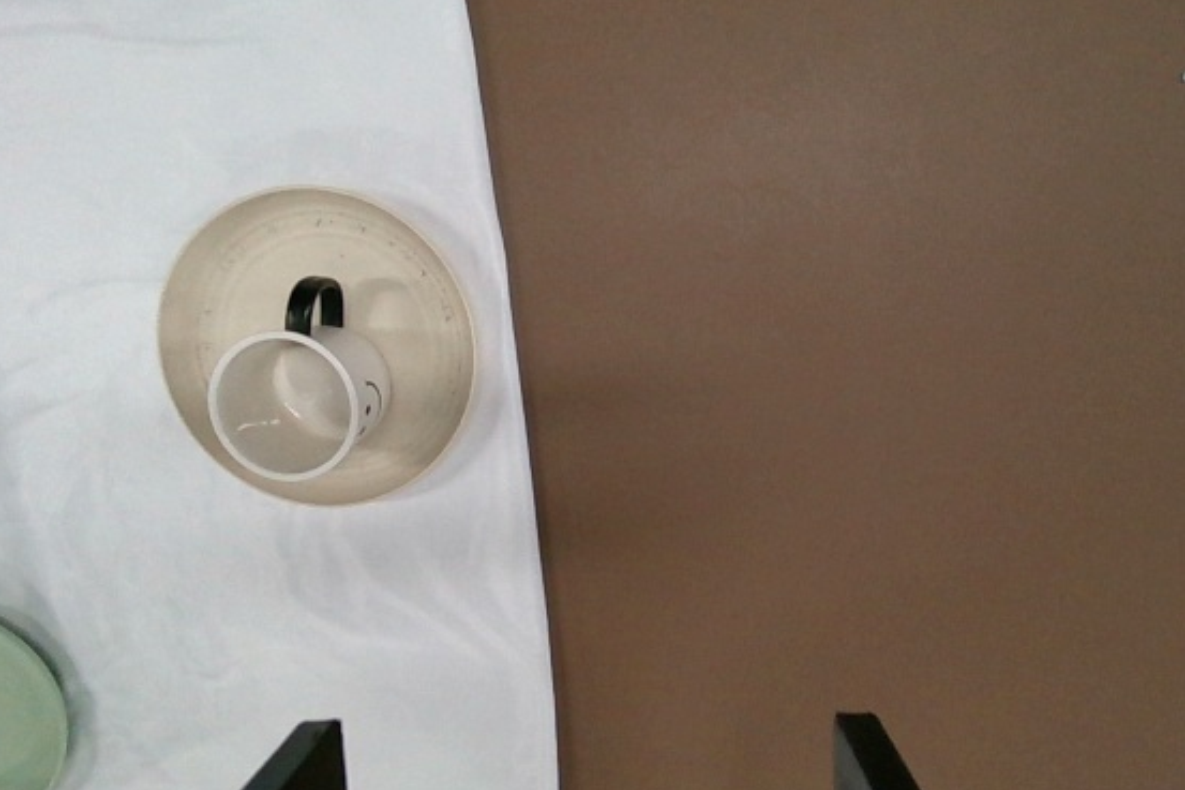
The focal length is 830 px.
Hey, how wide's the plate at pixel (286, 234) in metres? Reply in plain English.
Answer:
About 0.222 m.
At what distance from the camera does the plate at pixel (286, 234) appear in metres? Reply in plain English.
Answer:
The plate at pixel (286, 234) sits about 0.579 m away.
